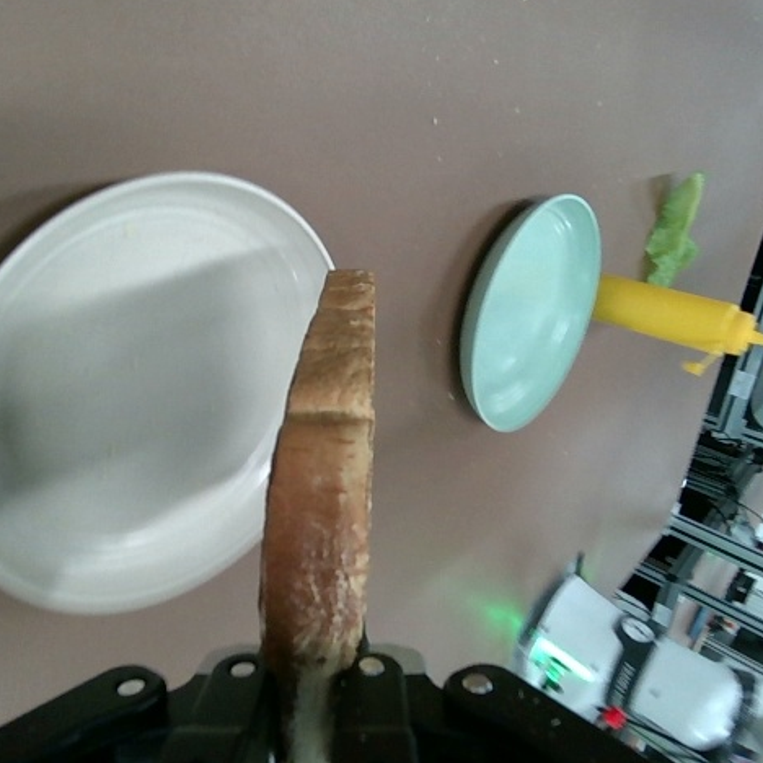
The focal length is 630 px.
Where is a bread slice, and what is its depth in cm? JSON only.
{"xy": [325, 489], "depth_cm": 12.0}
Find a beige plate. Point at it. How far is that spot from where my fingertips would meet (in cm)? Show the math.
Where the fingertips would meet: at (321, 619), depth ~ 16.4 cm
Beige plate: at (113, 392), depth ~ 26.9 cm
Forward = object depth - fingertip depth = 26.9 - 16.4 = 10.5 cm
Right of the fingertips ~ -9.5 cm
Down from the fingertips ~ -5.7 cm
Straight-line distance = sqrt(forward**2 + right**2 + down**2) = sqrt(10.5**2 + (-9.5)**2 + (-5.7)**2) = 15.3 cm
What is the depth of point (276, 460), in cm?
12.4
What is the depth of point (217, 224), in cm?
28.6
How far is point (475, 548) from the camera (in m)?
0.654
